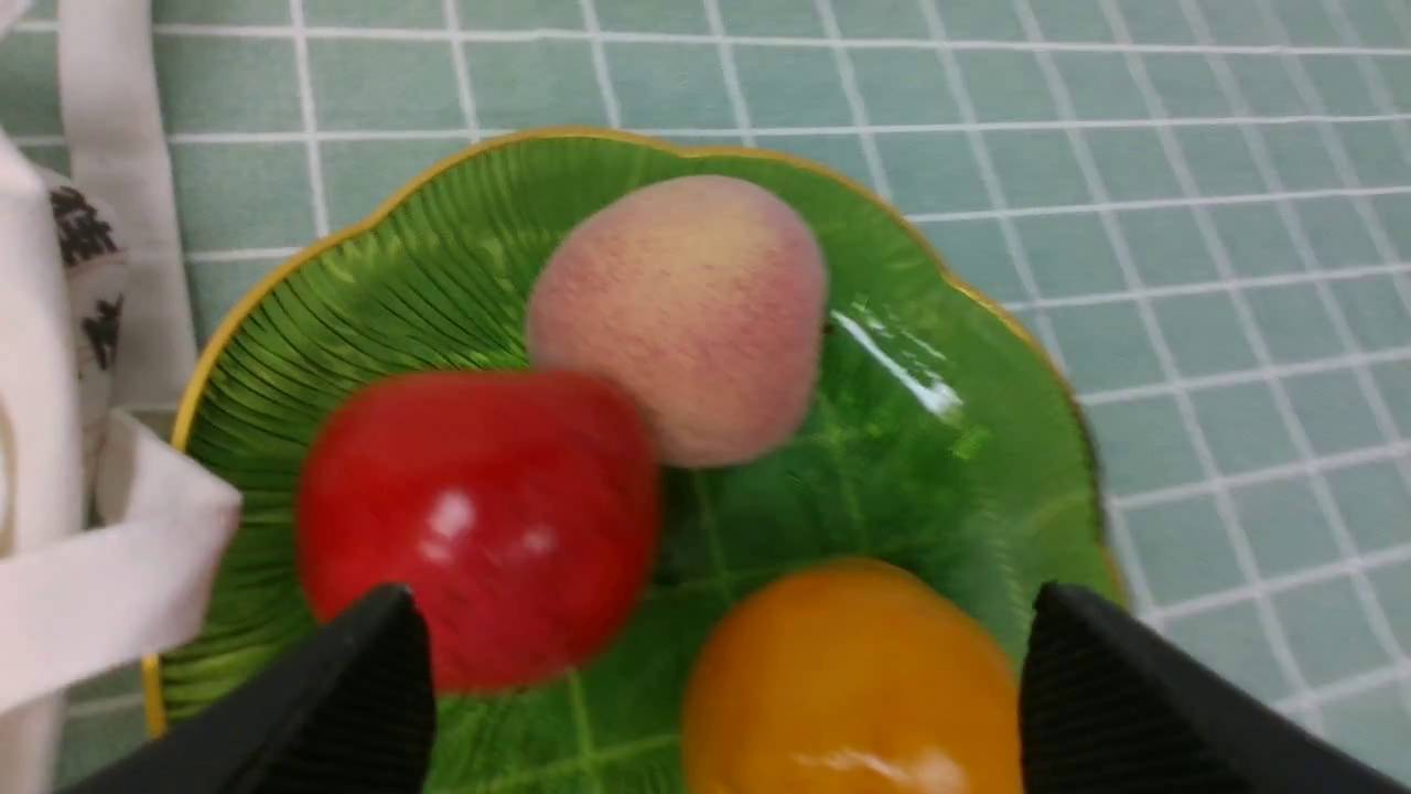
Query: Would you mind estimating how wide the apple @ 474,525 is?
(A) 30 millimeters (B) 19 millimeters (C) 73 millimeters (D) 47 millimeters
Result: (C)
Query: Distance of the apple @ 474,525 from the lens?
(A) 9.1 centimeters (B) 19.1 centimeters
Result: (B)
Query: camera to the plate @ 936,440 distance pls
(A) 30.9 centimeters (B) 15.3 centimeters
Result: (A)
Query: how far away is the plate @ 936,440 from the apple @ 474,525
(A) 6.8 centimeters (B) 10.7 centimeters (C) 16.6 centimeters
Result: (C)
